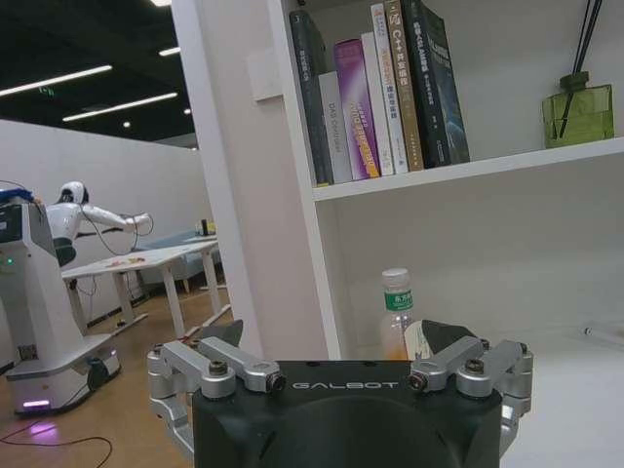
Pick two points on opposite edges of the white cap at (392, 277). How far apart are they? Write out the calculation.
Real span ~ 4.0 cm
Edge pixels: (382, 277), (409, 277)
Span in pixels = 409 - 382 = 27 px
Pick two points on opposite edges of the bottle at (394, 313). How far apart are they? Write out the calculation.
Real span ~ 4.1 cm
Edge pixels: (384, 313), (411, 313)
Span in pixels = 411 - 384 = 27 px
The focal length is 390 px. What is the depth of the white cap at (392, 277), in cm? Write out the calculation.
Distance from the camera = focal length * real span / span in pixels = 390 * 4.0 / 27 = 57.8 cm
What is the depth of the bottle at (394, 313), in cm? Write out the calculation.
Distance from the camera = focal length * real span / span in pixels = 390 * 4.1 / 27 = 59.2 cm
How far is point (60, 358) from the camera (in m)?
2.379
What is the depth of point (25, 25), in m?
4.937
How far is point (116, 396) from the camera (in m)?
2.463
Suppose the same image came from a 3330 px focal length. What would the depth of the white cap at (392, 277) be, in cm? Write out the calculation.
Distance from the camera = focal length * real span / span in pixels = 3330 * 4.0 / 27 = 493.3 cm
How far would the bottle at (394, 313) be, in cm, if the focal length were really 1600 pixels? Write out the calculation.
Distance from the camera = focal length * real span / span in pixels = 1600 * 4.1 / 27 = 243.0 cm
